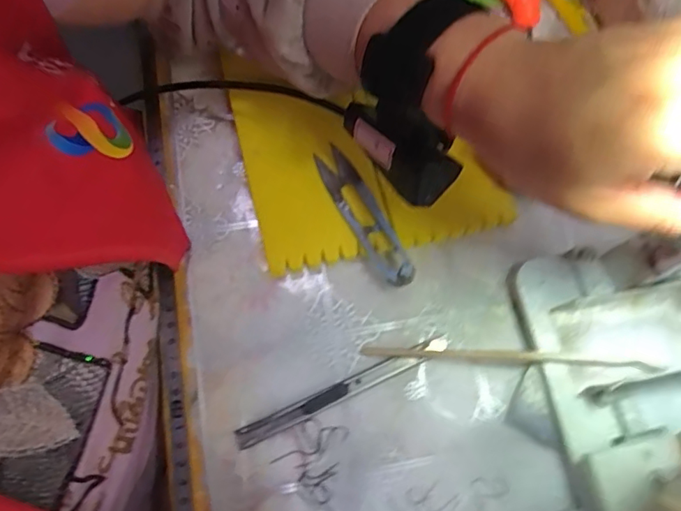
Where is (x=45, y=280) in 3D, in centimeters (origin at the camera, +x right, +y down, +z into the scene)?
(-13.1, 1.1, 24.2)

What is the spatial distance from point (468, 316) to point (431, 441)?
0.257ft

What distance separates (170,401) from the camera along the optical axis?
31.9cm

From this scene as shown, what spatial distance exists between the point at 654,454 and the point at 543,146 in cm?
18.5

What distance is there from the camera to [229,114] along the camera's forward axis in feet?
1.237

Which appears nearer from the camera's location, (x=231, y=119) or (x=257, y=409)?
(x=257, y=409)

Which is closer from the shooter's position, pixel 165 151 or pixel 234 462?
pixel 234 462

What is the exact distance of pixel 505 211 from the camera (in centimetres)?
34.7

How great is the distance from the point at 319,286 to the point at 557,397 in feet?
0.504

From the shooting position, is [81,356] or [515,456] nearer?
[81,356]

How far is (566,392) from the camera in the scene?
1.031ft

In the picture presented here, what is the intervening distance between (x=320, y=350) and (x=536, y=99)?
193mm

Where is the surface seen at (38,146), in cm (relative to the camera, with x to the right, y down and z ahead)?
(-13.9, -5.0, 25.0)

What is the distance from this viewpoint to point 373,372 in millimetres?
324

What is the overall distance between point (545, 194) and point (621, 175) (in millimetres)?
33

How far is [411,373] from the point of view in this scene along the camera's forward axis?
1.063 feet

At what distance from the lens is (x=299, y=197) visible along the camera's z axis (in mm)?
353

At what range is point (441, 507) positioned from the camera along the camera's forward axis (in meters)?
0.308

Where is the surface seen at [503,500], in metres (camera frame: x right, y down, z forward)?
(0.093, 0.140, 0.311)

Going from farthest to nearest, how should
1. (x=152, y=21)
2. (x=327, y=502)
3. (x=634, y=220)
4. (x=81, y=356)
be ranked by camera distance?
(x=152, y=21) > (x=327, y=502) > (x=81, y=356) > (x=634, y=220)

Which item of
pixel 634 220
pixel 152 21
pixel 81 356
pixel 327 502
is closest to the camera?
pixel 634 220

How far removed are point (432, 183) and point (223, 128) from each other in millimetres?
163

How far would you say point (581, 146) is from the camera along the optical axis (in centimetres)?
19.1
